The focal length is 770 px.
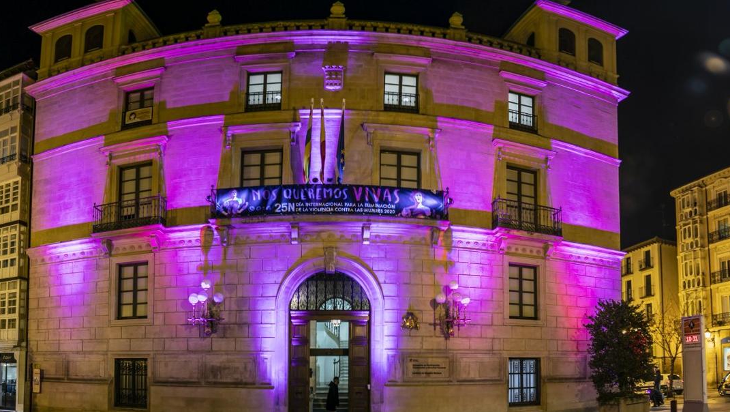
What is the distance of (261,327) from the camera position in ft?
85.5

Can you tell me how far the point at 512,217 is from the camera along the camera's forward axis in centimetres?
2879

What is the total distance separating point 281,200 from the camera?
2553 centimetres

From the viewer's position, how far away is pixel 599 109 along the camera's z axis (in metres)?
32.2

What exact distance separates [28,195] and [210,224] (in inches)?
547

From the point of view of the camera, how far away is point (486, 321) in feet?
90.7

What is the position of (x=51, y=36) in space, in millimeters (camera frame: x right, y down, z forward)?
(-13107, -7082, 31816)

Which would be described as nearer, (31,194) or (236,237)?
(236,237)

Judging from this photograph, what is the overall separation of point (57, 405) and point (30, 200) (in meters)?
10.5

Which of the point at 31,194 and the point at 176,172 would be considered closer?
the point at 176,172

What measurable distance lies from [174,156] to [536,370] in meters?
15.6

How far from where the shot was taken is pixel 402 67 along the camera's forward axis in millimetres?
28053

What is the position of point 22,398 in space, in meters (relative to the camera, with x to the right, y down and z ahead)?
(-15.61, 8.79, 34.66)

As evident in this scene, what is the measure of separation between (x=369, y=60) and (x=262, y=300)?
941 centimetres

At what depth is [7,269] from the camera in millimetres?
36385

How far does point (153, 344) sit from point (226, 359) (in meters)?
3.02

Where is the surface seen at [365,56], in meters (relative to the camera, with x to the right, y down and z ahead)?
(0.00, -5.39, 27.82)

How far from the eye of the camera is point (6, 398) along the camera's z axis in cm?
3619

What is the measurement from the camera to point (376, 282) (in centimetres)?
2623

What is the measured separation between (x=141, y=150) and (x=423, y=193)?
35.2 ft

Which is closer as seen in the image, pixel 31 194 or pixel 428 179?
pixel 428 179
